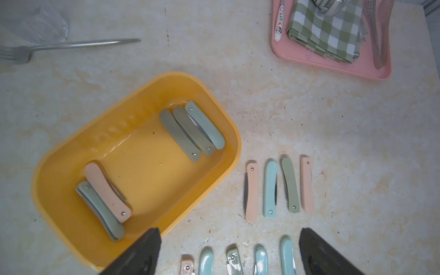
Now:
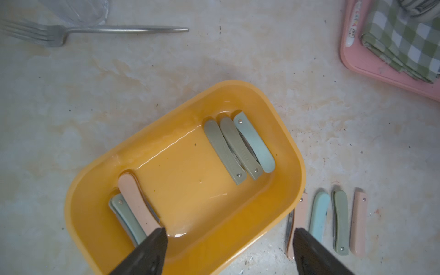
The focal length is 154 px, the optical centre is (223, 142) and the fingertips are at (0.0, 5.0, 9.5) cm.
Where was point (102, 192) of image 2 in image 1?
[69, 181]
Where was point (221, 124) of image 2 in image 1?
[174, 112]
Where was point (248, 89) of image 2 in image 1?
[186, 78]
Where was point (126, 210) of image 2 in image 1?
[93, 194]
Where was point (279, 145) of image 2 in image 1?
[224, 124]
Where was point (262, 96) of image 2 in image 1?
[197, 81]
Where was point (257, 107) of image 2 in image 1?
[201, 94]
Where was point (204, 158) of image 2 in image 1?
[162, 143]
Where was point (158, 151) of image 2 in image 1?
[120, 141]
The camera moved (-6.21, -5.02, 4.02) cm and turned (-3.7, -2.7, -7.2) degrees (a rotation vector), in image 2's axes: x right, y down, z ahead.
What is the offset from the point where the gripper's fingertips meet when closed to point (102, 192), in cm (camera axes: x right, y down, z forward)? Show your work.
Same point in image 1: (69, 181)
Lens distortion: small
Corrected for the turn = (69, 181) rotated by (3.7, 2.7, 7.2) degrees = (81, 151)
Parallax in y = 151 − 192 = -41 px
Pixels from centre = 151 − 142 = 9 px
Depth = (focal length × move down − pixels from centre × move ahead) ÷ parallax = (154 × (-5.02) − 9 × 4.02) ÷ (-41) = (-773.08 − 36.18) ÷ (-41) = -809.26 ÷ (-41) = 19.7 cm
Right of the camera ≈ -15.6 cm
Down from the camera ≈ 5.9 cm
From the fingertips = (right, down, depth) − fingertips = (-15.6, 5.9, 19.7) − (0.0, 5.0, 9.5) = (-15.6, 0.9, 10.2) cm
Between the fingers? no
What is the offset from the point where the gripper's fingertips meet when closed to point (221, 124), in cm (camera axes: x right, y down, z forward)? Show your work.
Same point in image 1: (174, 112)
Lens distortion: small
Corrected for the turn = (174, 112) rotated by (3.7, 2.7, 7.2) degrees = (186, 97)
Parallax in x = 186 − 221 = -35 px
Pixels from centre = 186 − 223 = -37 px
Depth = (focal length × move right − pixels from centre × move ahead) ÷ parallax = (154 × (-6.21) − (-37) × 4.02) ÷ (-35) = (-956.34 − (-148.74)) ÷ (-35) = -807.6 ÷ (-35) = 23.1 cm
Right of the camera = (x − centre x) × depth ÷ focal length = (221 − 223) × 23.1 ÷ 154 = -0.3 cm
Down from the camera = (y − centre y) × depth ÷ focal length = (124 − 142) × 23.1 ÷ 154 = -2.7 cm
From the fingertips = (right, down, depth) − fingertips = (-0.3, -2.7, 23.1) − (0.0, 5.0, 9.5) = (-0.3, -7.7, 13.6) cm
Between the fingers? no
